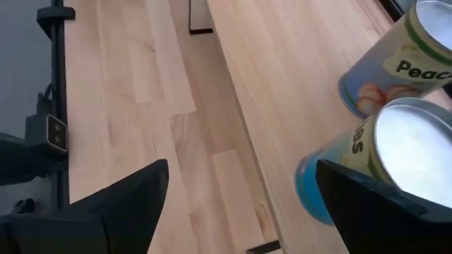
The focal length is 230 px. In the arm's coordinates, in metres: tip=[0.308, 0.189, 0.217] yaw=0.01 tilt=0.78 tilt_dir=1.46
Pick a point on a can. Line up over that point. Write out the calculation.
Can: at (402, 69)
Where the gripper would land: (212, 209)
Error right in the picture ≈ 0.135 m
Error up in the picture ≈ 0.089 m
Picture right, in the arm's axes = (cos(yaw), sin(yaw)) = (cos(0.01), sin(0.01)) = (1.000, 0.010)
Picture up, in the arm's axes = (-sin(yaw), cos(yaw)) = (-0.010, 1.000)
Move = error right * picture right + error up * picture up = 0.135 * (1.000, 0.010) + 0.089 * (-0.010, 1.000) = (0.134, 0.090) m
Goal = tip + move = (0.308, 0.189) + (0.134, 0.090) = (0.442, 0.279) m
Distance to move = sqrt(0.134^2 + 0.090^2) = 0.161 m
Already lined up (within 0.02 m)? 0.161 >= 0.02, so no
